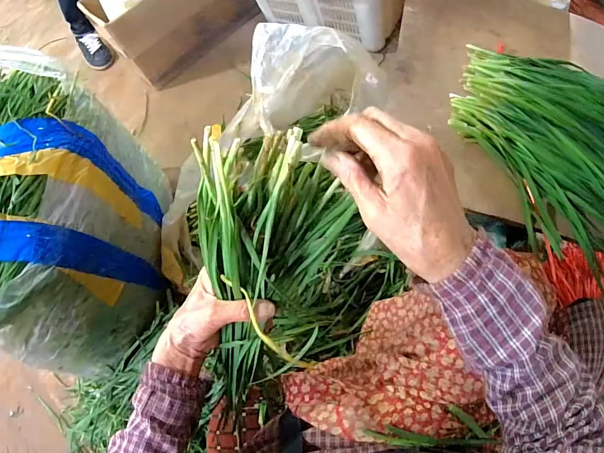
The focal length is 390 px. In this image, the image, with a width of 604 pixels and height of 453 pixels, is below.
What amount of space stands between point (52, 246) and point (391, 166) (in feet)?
1.590

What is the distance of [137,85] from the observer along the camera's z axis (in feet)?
3.999

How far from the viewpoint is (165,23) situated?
0.979 meters

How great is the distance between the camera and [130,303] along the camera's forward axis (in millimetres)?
691

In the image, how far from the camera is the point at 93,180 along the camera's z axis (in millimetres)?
543

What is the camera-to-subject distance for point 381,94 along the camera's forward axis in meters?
0.532

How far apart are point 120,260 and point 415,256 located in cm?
56.5

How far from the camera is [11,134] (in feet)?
1.518

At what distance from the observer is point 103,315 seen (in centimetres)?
60.9

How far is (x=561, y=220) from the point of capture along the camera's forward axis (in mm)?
435

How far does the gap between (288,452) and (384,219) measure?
30.7 cm

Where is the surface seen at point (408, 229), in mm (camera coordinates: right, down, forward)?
(68, 2, 242)

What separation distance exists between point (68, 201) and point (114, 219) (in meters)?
0.110

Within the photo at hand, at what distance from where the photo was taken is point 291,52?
50.0 cm

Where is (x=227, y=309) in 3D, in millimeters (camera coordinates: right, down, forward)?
(-66, 76, 345)

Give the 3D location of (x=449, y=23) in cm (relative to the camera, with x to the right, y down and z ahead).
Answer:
(25.5, -32.0, 54.2)

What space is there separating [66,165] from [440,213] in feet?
1.654
